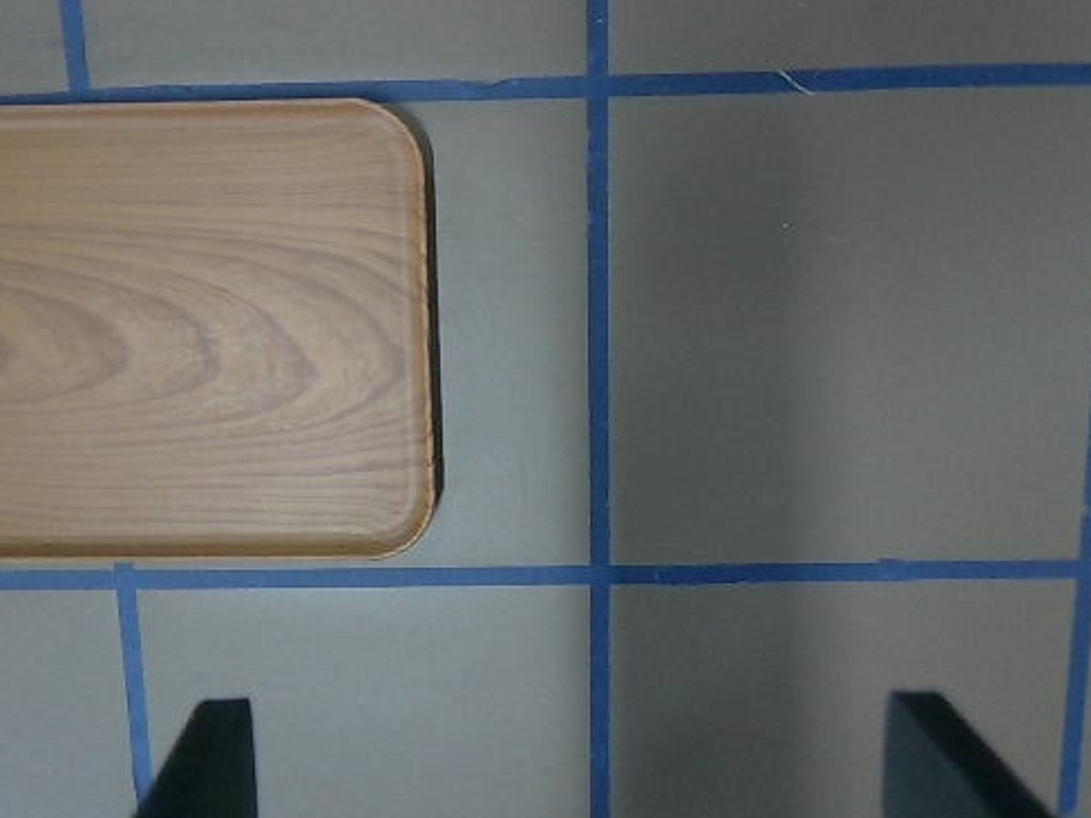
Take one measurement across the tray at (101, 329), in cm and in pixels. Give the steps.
Physical span ≈ 22.3 cm
Edge pixels: (102, 105), (110, 554)
Span in pixels = √((110 - 102)² + (554 - 105)²) = 449 px
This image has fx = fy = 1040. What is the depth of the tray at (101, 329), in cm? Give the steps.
Distance = focal length · physical span / span in pixels = 1040 · 22.3 / 449 = 51.7 cm
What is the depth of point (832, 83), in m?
0.477
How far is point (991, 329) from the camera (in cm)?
49.6
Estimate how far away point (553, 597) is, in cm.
52.7
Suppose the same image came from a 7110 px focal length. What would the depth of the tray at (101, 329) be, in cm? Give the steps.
Distance = focal length · physical span / span in pixels = 7110 · 22.3 / 449 = 353.1 cm
